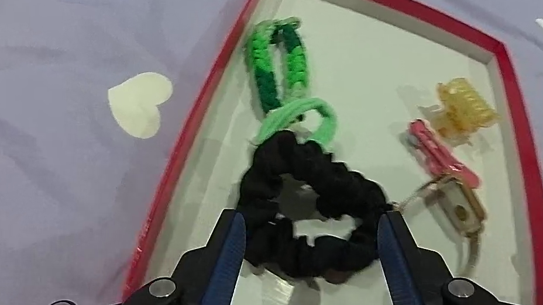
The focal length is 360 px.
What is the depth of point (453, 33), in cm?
28.6
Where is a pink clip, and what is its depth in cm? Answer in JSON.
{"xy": [439, 162], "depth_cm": 21.1}
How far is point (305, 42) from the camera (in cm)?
24.6
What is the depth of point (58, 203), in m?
0.137
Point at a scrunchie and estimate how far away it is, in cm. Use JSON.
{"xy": [345, 191], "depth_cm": 16.4}
